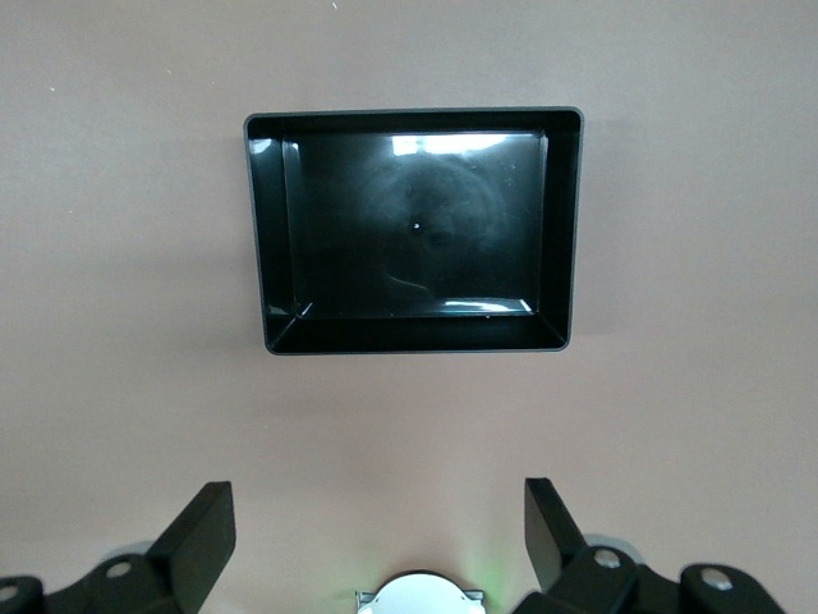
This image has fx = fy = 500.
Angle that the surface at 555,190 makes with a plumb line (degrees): 6
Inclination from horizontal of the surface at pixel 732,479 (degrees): 0
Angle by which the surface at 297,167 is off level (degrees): 1
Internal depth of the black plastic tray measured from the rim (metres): 0.092
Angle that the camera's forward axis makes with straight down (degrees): 15
